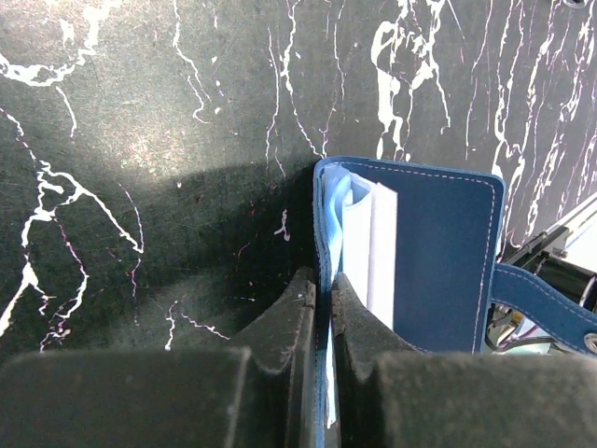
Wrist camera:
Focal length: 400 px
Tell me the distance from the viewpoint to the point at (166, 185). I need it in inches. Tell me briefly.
The z-distance from the camera to the point at (166, 185) is 6in.
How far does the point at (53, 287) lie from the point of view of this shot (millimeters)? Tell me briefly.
The camera is separated from the point at (53, 287) by 130mm.
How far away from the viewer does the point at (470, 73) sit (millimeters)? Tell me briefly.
The point at (470, 73) appears at a camera distance of 244mm.
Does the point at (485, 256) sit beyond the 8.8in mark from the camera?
No
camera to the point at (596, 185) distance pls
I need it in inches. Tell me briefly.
Looking through the camera, the point at (596, 185) is about 22in away.
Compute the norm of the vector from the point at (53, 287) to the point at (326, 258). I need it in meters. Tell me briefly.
The segment joining the point at (53, 287) and the point at (326, 258) has a length of 0.09m.
